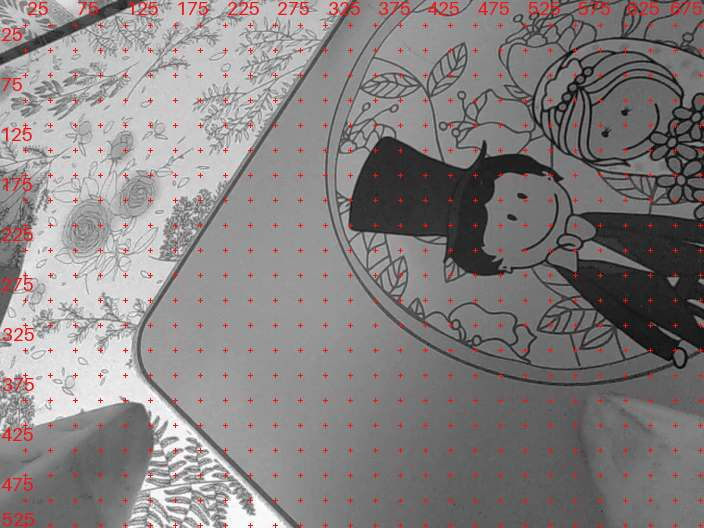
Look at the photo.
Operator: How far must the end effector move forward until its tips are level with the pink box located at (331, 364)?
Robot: 21 mm
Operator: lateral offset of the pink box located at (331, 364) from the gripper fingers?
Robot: Left: 8 mm
